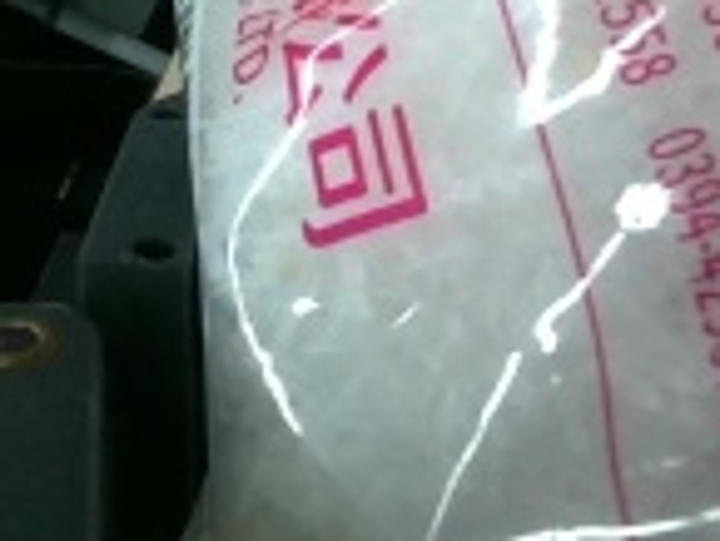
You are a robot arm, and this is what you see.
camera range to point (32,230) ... 1763mm.
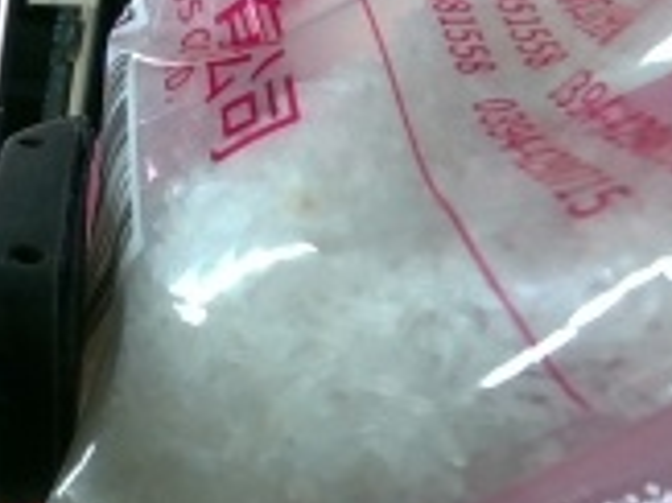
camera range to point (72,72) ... 1372mm.
